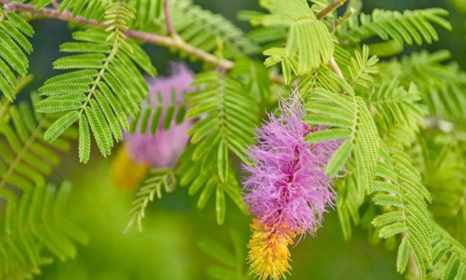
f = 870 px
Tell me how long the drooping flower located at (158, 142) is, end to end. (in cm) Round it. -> 7
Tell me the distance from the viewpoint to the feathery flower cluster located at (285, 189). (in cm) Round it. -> 29
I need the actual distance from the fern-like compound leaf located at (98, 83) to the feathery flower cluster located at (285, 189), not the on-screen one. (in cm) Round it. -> 8
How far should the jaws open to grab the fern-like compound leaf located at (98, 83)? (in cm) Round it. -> 3
